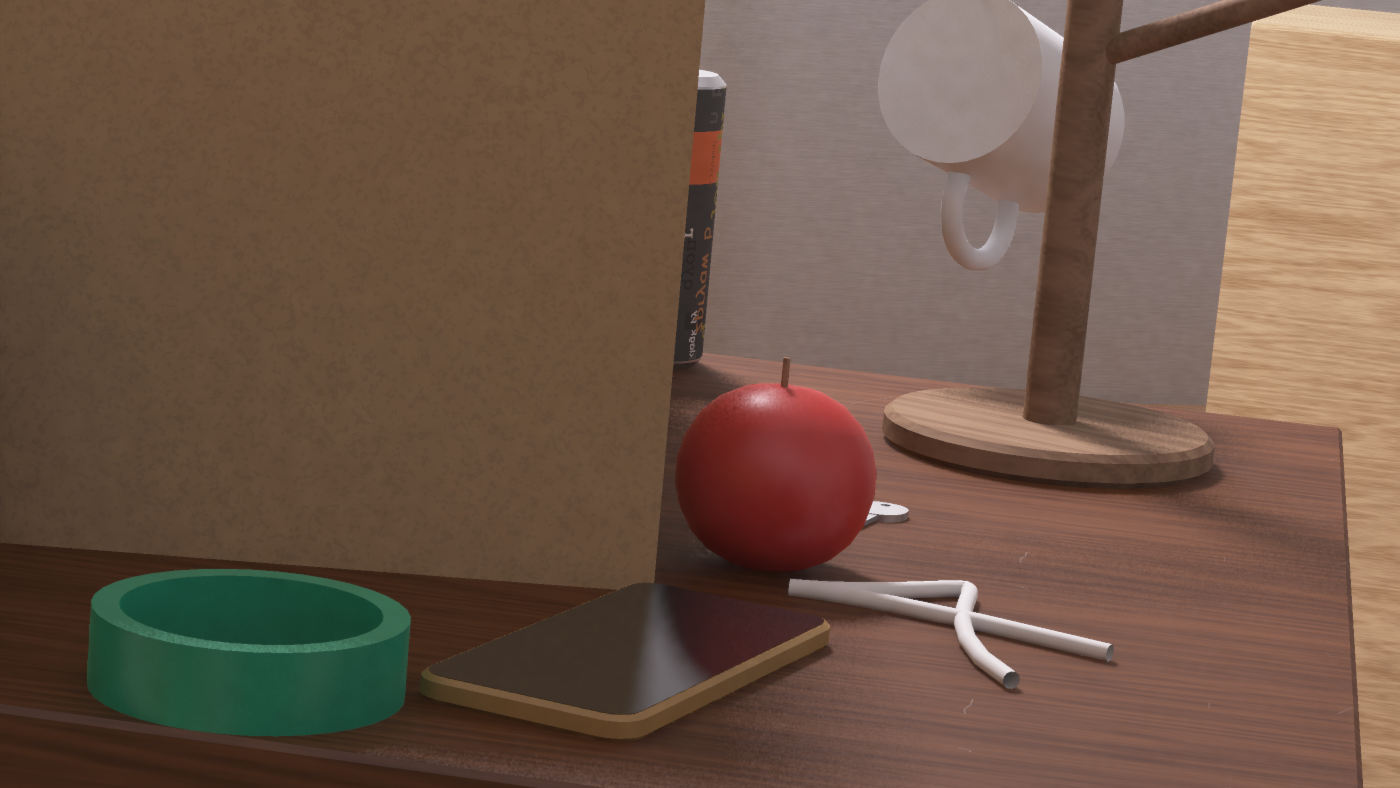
Need to know if the phone at 625,661 is further from the camera than the mug at 980,110. (Y/N) Answer: N
Need to know if the point at 1035,358 is further from the camera than the point at 926,573. (Y/N) Answer: Y
Need to know if the point at 707,90 is further from the camera than the point at 602,115. (Y/N) Answer: Y
Need to know if the point at 258,310 is further from the camera than the point at 707,326. (Y/N) Answer: N
Q: distance between the mug at 980,110 and the phone at 625,661? Report lengths in feet. Use a full sentence. Answer: The real-world distance between the mug at 980,110 and the phone at 625,661 is approximately 1.7 ft.
